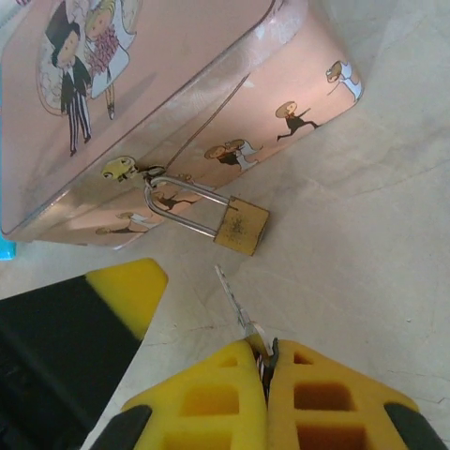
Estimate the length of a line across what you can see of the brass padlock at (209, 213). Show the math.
Actual span ≈ 7.4 cm
Opposite edges: (144, 189), (262, 234)
Span in the image = √((262 − 144)² + (234 − 189)²) = 126 px
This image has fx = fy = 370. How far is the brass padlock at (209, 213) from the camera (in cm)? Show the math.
Distance = focal length × actual span / span in the image = 370 × 7.4 / 126 = 21.7 cm
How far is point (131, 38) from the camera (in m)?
0.192
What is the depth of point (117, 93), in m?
0.192
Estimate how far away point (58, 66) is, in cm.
23.8
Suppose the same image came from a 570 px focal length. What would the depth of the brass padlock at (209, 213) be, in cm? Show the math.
Distance = focal length × actual span / span in the image = 570 × 7.4 / 126 = 33.5 cm
